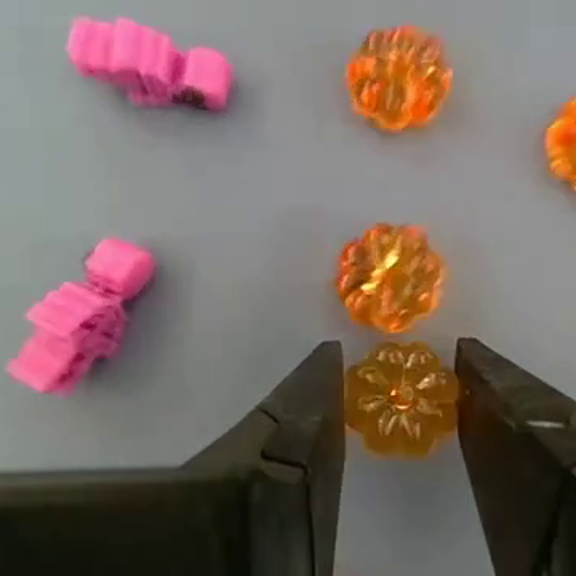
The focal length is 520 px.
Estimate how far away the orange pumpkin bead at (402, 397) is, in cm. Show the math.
Physical size ≈ 2.1 cm
Opposite edges: (402, 343), (402, 455)
Size in pixels = 455 − 343 = 112 px
Depth = focal length × physical size ÷ size in pixels = 520 × 2.1 ÷ 112 = 9.8 cm
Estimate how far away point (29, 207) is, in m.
0.121
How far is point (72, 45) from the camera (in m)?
0.113
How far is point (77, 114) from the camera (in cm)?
12.4
